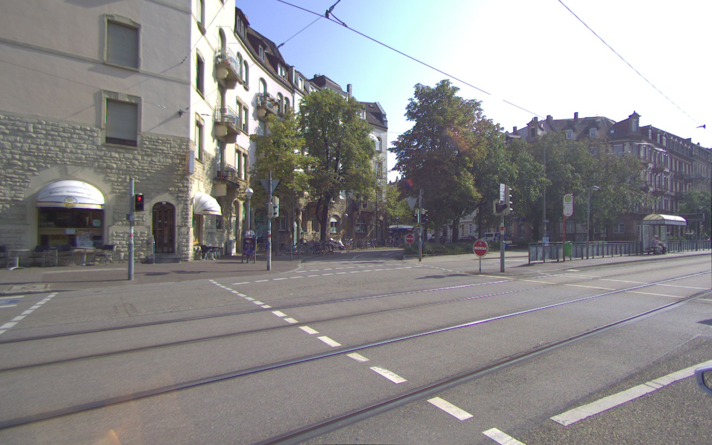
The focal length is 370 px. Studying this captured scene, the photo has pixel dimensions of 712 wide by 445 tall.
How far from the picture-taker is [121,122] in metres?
16.7

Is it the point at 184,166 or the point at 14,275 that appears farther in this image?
the point at 184,166

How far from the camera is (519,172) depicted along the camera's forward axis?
1286 inches

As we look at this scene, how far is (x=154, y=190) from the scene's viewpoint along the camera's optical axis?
56.5 feet

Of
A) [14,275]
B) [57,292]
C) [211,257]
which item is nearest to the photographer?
[57,292]

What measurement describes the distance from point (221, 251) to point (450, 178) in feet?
55.7

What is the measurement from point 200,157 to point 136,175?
4.09m

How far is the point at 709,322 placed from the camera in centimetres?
607

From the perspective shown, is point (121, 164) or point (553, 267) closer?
point (553, 267)

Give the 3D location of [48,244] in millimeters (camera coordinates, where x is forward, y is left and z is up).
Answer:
(15262, 12986, -785)

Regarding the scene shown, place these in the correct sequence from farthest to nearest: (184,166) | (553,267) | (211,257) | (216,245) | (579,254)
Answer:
(216,245), (579,254), (211,257), (184,166), (553,267)

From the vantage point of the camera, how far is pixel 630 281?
11.2 m

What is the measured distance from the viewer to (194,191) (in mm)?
19089

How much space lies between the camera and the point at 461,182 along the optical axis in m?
28.3

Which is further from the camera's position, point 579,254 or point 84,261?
point 579,254

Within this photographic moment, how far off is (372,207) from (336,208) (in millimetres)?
5773

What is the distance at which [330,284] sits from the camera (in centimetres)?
1045

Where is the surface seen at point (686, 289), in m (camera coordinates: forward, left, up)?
(9.59, -8.60, -1.61)

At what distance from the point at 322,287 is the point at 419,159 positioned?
20267mm

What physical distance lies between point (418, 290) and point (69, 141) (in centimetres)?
1581

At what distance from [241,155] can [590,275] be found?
23884 millimetres

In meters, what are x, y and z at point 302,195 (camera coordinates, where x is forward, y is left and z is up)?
(38.49, 5.90, 3.00)

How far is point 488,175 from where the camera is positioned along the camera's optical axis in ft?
107
